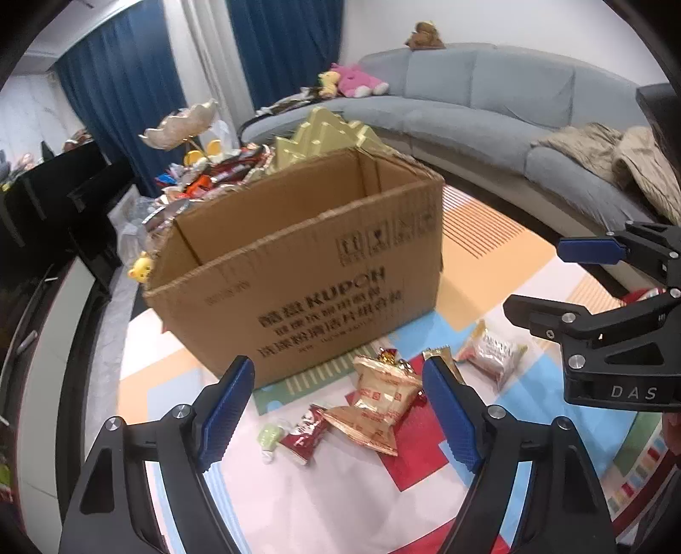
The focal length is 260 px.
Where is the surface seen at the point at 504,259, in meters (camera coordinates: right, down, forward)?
(0.230, -0.042, 0.307)

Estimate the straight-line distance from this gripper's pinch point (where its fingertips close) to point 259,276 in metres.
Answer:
0.073

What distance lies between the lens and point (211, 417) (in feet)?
0.235

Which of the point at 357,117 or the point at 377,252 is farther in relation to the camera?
the point at 357,117

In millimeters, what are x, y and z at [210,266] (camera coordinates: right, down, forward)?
(-77, -14, 145)

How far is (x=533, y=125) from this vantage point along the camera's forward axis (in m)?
0.858

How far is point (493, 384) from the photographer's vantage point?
0.666ft

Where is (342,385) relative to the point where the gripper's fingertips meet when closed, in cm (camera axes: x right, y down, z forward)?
(0.5, 5.7, 10.9)

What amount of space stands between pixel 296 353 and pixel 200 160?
0.826 metres

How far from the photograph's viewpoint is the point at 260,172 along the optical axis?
16.36 inches

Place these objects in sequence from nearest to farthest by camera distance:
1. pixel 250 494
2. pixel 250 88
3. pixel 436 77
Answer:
pixel 250 494, pixel 436 77, pixel 250 88

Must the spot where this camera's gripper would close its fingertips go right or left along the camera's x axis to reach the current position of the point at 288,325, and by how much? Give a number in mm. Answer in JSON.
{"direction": "left", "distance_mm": 38}

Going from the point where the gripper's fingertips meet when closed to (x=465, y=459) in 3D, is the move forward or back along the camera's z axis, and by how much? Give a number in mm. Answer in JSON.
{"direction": "back", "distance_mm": 67}

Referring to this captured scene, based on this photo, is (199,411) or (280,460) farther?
(280,460)

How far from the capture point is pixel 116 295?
4.115 feet

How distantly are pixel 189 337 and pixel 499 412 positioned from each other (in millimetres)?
193

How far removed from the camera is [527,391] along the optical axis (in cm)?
18.6

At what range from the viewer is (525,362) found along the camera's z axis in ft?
0.679

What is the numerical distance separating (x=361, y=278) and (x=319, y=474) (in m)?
0.169

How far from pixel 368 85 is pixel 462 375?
2377 mm

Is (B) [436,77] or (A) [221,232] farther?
(B) [436,77]

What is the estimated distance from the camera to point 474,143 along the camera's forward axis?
2.601 ft

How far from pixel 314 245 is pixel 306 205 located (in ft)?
0.487

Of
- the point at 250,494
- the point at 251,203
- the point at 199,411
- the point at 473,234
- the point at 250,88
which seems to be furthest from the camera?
the point at 250,88

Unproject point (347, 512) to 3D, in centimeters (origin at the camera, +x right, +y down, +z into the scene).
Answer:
(0.8, 17.9, 15.4)

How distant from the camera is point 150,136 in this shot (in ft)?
1.207

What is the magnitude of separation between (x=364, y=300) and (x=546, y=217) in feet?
3.024
